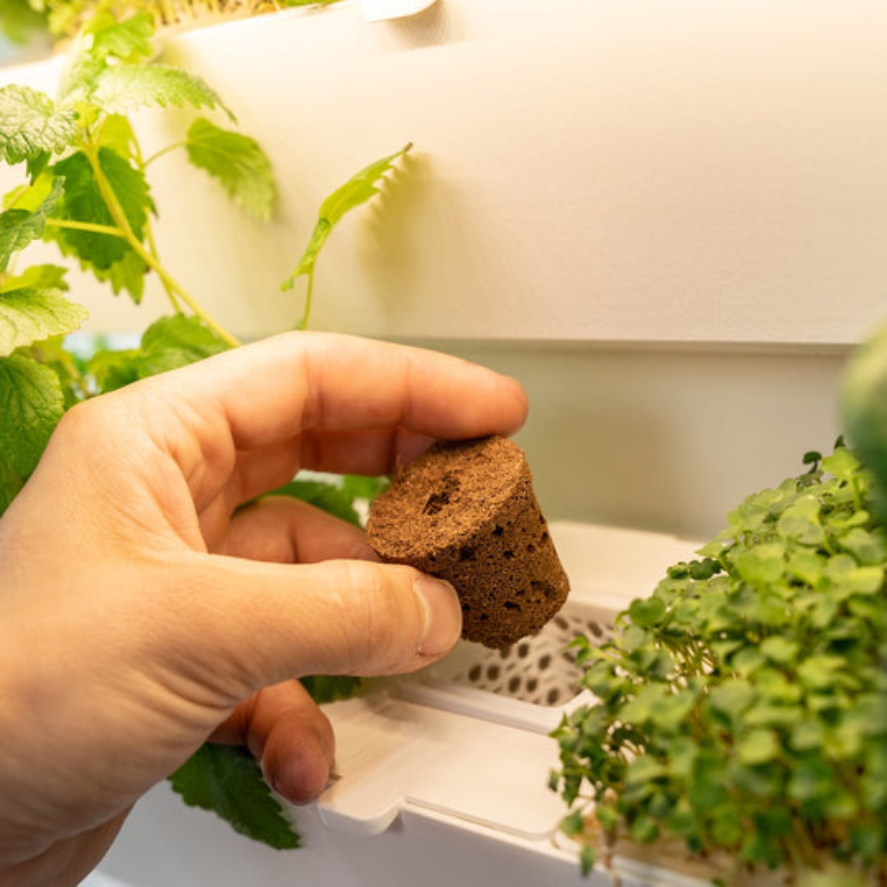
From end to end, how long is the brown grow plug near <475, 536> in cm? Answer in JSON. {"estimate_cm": 4.0}
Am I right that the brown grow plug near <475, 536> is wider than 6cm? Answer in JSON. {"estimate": false}
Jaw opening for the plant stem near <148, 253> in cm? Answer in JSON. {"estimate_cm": 0.3}
